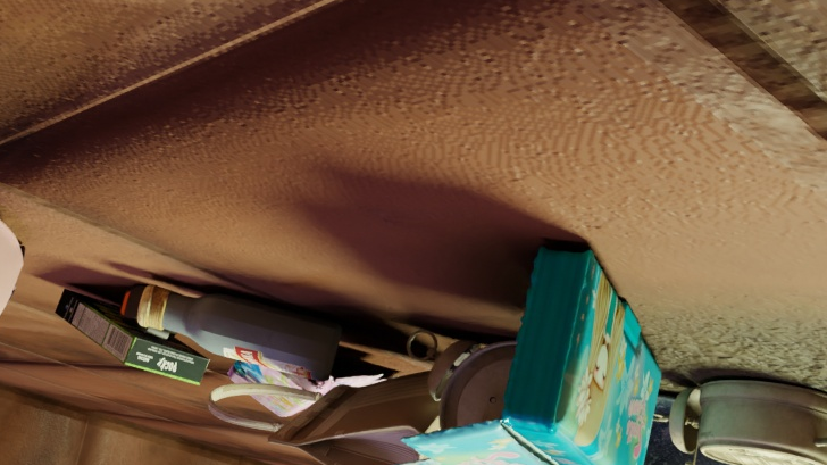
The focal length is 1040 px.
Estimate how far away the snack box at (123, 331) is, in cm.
95.3
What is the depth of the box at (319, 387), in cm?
103.2
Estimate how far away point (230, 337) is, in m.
0.818
